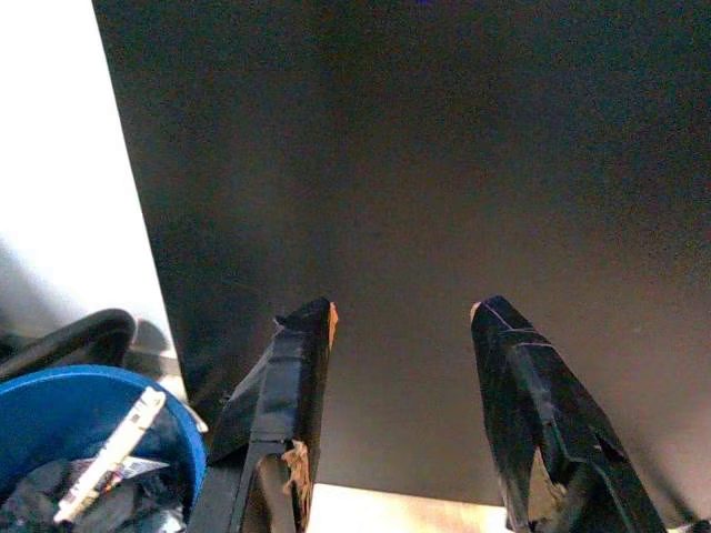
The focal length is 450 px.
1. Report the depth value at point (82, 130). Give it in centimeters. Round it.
49
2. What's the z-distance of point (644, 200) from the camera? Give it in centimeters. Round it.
31
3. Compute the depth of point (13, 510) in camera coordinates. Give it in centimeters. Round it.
58
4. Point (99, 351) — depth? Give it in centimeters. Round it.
70
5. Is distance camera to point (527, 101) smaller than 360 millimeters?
Yes
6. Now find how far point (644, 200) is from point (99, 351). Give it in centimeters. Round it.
75
